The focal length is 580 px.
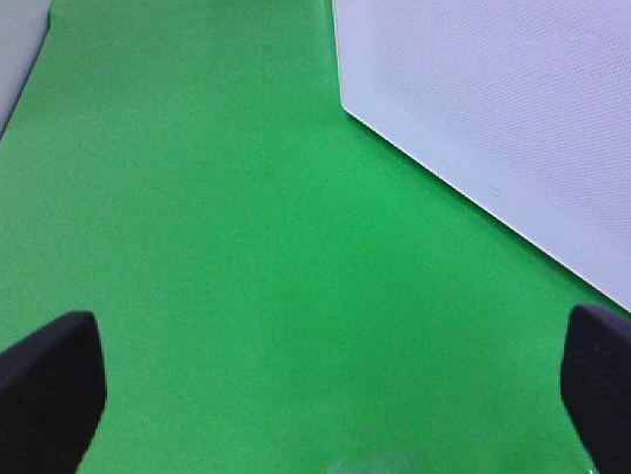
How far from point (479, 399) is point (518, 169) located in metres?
0.15

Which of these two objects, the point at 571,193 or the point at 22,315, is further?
the point at 22,315

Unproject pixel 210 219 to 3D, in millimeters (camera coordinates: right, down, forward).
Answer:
(-88, -15, 490)

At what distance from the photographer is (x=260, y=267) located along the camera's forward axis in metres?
0.46

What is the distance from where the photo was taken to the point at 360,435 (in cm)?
37.3

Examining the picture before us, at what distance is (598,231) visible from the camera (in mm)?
370

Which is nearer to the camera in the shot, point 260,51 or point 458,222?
point 458,222

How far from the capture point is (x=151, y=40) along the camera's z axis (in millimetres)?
658

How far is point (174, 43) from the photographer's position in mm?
651

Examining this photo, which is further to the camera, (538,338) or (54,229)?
(54,229)

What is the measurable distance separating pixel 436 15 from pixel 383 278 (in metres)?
0.19

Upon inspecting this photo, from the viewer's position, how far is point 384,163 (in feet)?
1.68

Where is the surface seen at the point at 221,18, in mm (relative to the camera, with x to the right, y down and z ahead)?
(-109, -256, 672)

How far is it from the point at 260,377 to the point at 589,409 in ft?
1.02

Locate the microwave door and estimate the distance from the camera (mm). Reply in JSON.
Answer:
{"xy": [551, 96], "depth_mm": 333}

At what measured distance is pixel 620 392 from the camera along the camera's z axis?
0.332 feet

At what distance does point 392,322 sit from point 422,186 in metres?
0.13

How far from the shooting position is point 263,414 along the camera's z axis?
38.9cm
